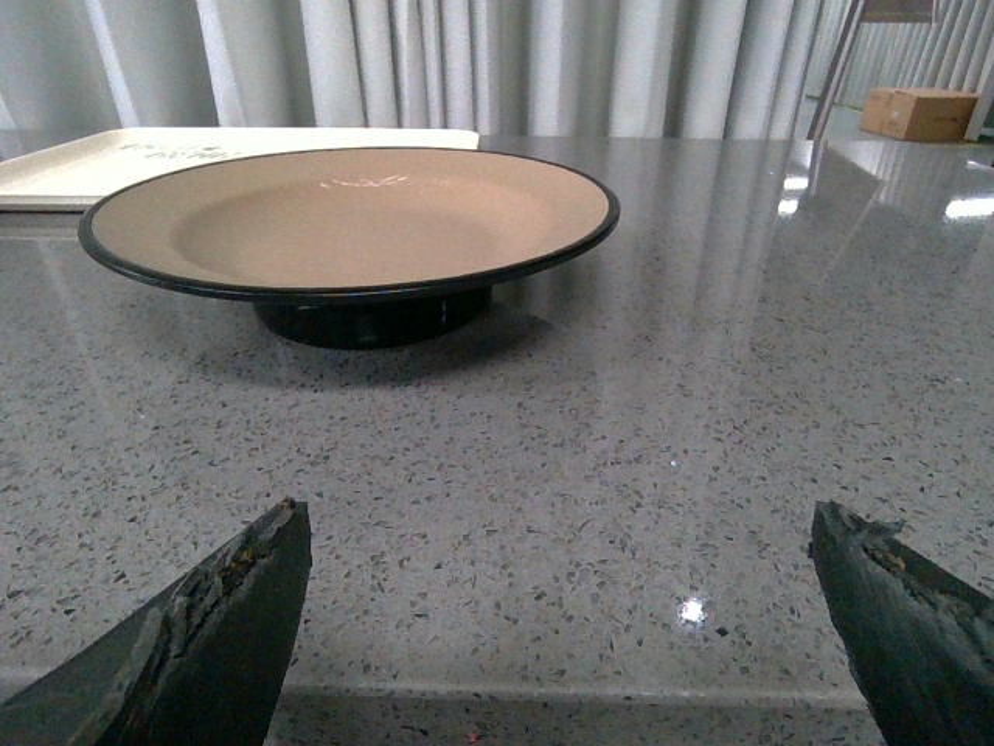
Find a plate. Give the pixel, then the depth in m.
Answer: (350,216), 0.339 m
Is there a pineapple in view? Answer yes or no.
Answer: no
